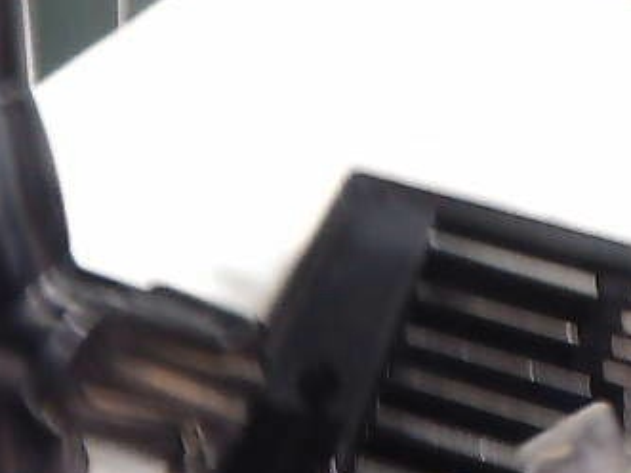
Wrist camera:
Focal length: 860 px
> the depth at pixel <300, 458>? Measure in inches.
About 11.7 inches
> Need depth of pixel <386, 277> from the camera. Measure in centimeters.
About 38.0 centimeters
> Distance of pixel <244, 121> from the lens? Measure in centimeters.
About 49.0 centimeters
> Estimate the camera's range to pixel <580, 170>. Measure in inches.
About 19.4 inches
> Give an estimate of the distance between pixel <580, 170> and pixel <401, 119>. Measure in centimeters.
About 11.0 centimeters
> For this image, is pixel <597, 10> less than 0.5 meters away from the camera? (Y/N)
N
